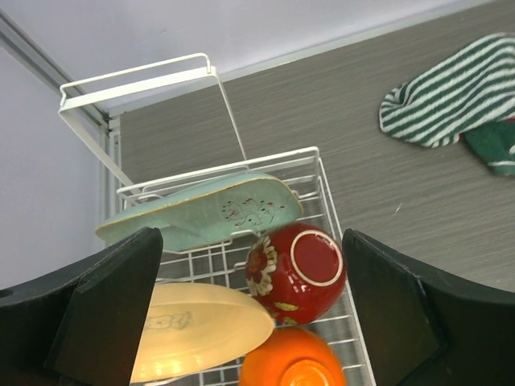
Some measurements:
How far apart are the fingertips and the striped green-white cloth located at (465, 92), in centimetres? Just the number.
44.3
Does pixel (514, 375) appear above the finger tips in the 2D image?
no
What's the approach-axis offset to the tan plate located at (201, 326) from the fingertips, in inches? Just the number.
0.8
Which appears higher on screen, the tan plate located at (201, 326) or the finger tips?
the finger tips
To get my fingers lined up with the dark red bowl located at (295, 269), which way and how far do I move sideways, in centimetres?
right: 4.1
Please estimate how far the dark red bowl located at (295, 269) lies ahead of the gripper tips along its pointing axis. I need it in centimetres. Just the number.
6.0
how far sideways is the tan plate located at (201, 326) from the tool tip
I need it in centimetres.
left: 5.3
